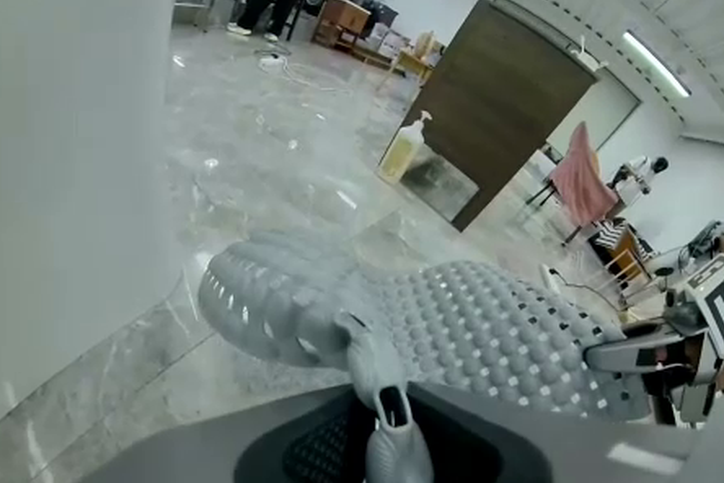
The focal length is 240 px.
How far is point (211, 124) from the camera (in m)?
0.689
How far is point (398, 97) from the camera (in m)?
2.403
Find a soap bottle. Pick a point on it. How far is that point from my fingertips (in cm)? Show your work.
Where the fingertips would meet: pixel (402, 375), depth ≈ 11.0 cm
Soap bottle: pixel (410, 141), depth ≈ 84.4 cm
Ahead = object depth − fingertip depth = 84.4 − 11.0 = 73.4 cm
Right of the fingertips ≈ 8.2 cm
Down from the fingertips ≈ -49.9 cm
Straight-line distance = √(ahead² + right² + down²) = √(73.4² + 8.2² + (-49.9)²) = 89.1 cm
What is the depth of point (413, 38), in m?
4.167
